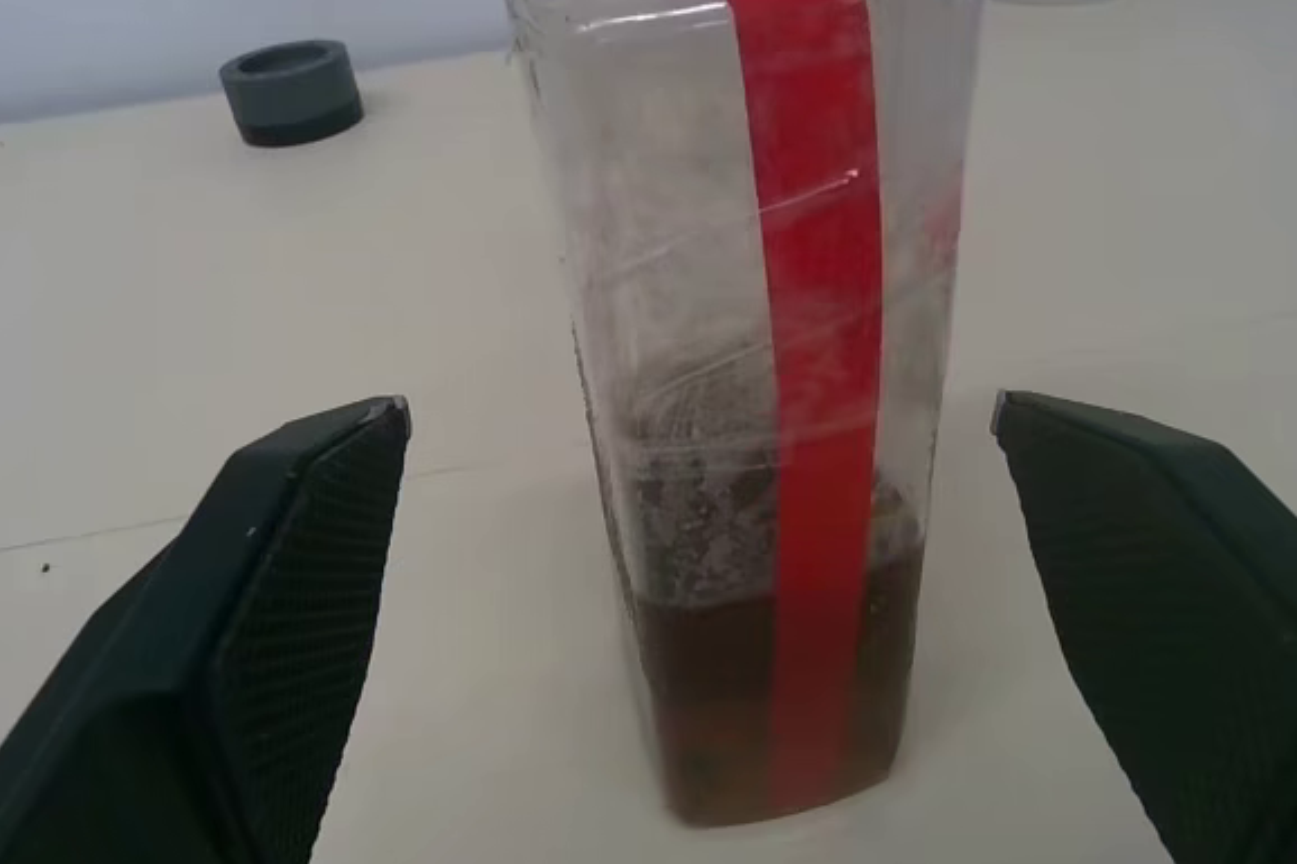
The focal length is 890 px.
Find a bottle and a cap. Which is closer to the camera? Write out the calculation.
Bottle: pixel (743, 34), depth ≈ 8.0 cm
Cap: pixel (290, 93), depth ≈ 43.8 cm
Comparison: 8.0 < 43.8
Answer: bottle
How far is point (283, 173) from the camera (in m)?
0.417
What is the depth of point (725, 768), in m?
0.136
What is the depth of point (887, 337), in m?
0.098
